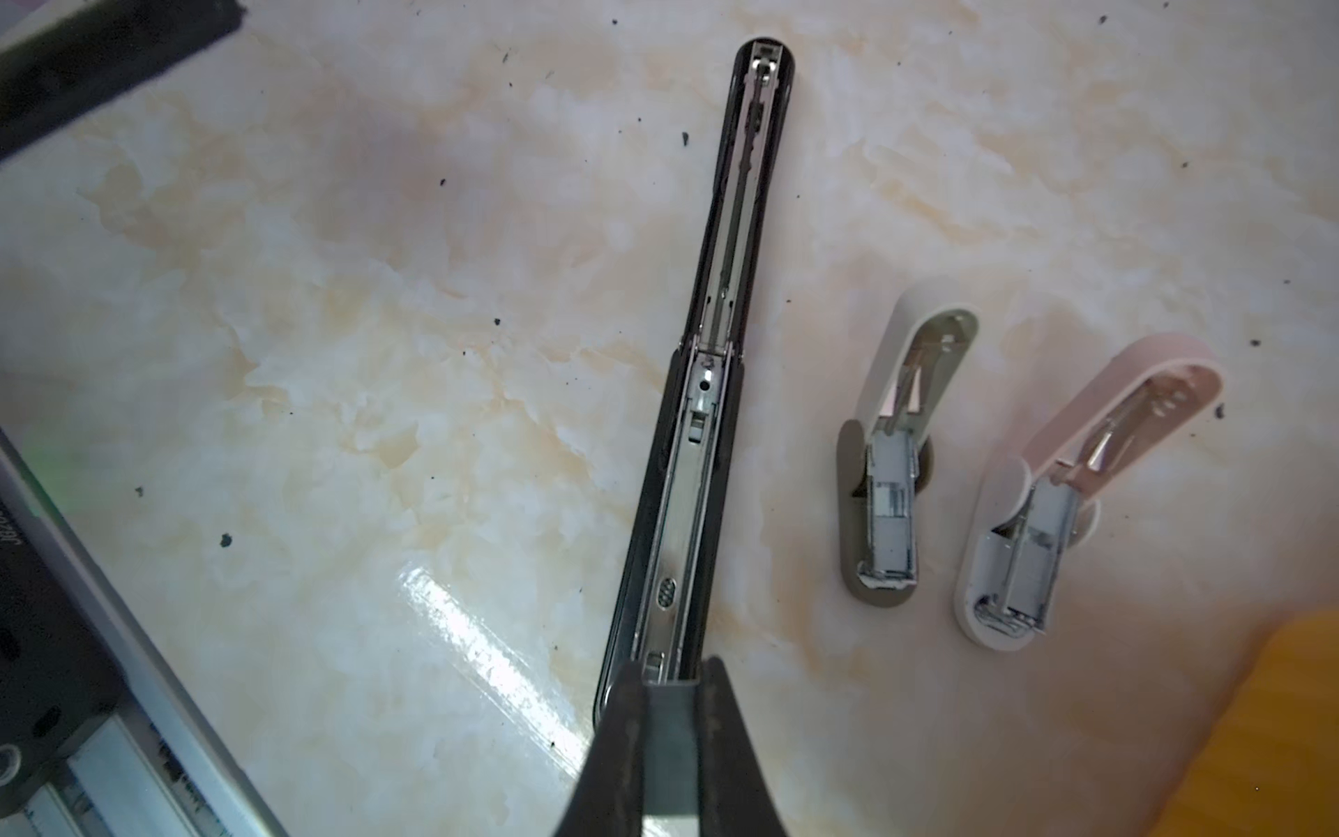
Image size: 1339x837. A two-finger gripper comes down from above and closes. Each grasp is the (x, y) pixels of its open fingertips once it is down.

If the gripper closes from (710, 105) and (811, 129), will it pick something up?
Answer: No

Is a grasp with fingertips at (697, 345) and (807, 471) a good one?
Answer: No

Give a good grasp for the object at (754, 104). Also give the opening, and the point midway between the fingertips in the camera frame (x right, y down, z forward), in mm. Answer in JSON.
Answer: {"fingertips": [[654, 335], [769, 361]], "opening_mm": 50, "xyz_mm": [20, -28, 202]}

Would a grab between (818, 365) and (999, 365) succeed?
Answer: Yes

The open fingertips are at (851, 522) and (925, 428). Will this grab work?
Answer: No

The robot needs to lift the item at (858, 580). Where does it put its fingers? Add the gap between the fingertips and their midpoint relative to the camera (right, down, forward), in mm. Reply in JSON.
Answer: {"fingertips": [[828, 481], [949, 467]], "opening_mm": 47, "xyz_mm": [85, 20, 179]}

